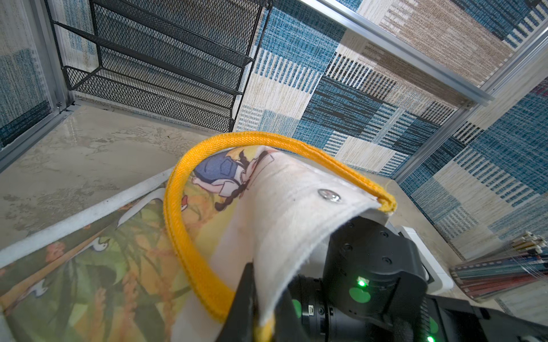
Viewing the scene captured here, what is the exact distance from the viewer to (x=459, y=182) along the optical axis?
68.7 centimetres

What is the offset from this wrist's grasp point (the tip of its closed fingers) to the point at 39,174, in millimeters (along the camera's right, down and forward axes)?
(-383, -37, 229)

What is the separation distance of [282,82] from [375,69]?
0.913 ft

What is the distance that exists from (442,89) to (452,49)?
0.124 meters

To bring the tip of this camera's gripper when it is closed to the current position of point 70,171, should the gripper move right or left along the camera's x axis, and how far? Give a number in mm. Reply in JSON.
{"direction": "left", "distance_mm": 353}

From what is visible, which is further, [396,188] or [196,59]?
[396,188]

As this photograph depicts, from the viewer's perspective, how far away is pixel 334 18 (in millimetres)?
433

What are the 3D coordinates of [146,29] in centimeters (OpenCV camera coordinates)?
(-27.1, -29.4, 43.8)

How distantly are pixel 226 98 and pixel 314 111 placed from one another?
0.285 metres

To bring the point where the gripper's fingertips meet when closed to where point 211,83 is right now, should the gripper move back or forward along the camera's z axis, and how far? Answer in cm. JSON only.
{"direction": "forward", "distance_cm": 38.8}

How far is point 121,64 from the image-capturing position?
467 mm

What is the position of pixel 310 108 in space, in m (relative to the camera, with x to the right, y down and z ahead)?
(0.148, -0.174, 0.623)

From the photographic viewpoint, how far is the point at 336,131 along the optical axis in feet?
2.273

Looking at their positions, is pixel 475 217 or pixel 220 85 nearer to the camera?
pixel 220 85

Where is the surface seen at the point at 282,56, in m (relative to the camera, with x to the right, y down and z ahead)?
(0.047, -0.275, 0.514)

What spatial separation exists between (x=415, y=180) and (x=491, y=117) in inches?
11.82

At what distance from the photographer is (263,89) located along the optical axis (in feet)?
1.843

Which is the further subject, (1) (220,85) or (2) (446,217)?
(2) (446,217)

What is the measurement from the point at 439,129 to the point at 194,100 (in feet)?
2.959

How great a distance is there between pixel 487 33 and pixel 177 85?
0.873 metres

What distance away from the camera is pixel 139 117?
1.725 ft

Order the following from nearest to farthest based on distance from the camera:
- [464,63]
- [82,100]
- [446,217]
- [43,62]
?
[43,62]
[82,100]
[464,63]
[446,217]

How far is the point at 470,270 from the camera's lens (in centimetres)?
50.1

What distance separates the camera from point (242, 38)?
46.9 cm

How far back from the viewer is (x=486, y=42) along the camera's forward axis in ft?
1.811

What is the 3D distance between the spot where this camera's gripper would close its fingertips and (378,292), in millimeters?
99

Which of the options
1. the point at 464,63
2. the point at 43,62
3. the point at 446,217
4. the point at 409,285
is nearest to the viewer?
the point at 409,285
